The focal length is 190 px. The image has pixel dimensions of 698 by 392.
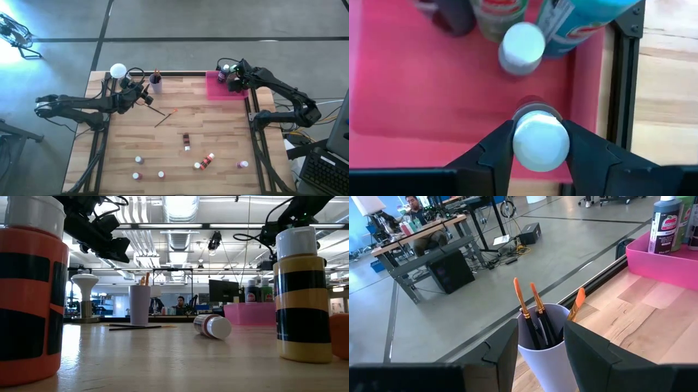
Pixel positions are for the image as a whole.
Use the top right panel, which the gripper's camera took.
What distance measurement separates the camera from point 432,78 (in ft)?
0.682

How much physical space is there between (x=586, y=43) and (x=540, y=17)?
65mm

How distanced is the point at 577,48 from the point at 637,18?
0.255 ft

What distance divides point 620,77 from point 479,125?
172mm

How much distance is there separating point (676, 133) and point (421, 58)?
325 millimetres

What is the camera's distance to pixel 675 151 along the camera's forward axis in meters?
0.237

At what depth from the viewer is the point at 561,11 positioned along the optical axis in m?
0.111

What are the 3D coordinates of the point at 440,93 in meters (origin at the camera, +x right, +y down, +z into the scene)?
(-0.093, -0.005, 0.208)

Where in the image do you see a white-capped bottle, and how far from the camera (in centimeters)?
[539,139], 8.7 centimeters

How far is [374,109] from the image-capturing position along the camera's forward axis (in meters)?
0.202

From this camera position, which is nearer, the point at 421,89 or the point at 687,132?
the point at 421,89

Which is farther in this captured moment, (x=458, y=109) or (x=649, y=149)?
(x=649, y=149)

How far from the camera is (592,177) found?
6.9 cm

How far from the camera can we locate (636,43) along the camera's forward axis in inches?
8.43

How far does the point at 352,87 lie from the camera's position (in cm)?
19.9

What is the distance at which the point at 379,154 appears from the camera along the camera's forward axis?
20.2cm

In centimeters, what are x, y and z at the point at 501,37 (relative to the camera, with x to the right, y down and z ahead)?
(-2.1, -6.0, 18.4)

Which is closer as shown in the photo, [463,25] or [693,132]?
[463,25]

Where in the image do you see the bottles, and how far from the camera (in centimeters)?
(520, 30), 11.8 centimeters
